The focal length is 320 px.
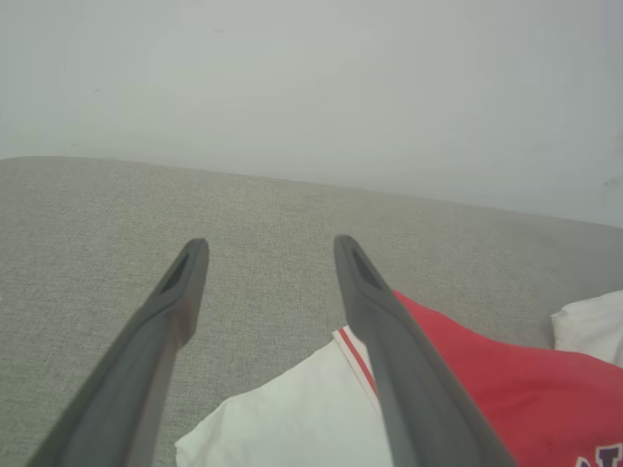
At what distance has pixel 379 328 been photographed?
0.073 metres

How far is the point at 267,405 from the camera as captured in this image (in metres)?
0.192

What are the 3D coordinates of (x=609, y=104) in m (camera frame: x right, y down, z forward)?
(0.566, -0.245, 0.609)

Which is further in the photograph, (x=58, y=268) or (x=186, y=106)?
(x=186, y=106)

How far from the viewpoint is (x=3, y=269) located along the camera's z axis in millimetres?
227

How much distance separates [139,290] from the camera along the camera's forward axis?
23.7 centimetres

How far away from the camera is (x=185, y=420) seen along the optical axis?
0.176 metres

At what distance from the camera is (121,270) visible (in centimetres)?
24.8

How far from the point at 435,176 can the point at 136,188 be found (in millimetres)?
558

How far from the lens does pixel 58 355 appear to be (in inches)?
7.36

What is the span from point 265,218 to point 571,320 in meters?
0.295

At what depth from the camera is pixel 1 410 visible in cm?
15.7

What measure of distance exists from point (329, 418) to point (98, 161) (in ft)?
1.432

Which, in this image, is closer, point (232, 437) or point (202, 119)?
point (232, 437)

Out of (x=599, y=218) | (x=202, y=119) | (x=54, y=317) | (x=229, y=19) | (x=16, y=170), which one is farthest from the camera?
(x=599, y=218)

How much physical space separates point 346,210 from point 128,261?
24.7cm

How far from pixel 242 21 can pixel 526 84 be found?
19.91 inches

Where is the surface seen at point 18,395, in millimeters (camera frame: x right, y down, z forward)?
(-168, 94, 165)

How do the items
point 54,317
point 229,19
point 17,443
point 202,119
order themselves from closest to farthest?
point 17,443, point 54,317, point 229,19, point 202,119

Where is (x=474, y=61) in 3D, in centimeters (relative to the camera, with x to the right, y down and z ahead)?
(27.6, -29.3, 54.4)

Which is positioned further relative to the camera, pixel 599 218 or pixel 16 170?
pixel 599 218

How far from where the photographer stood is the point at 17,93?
0.497m

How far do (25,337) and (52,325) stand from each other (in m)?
0.016
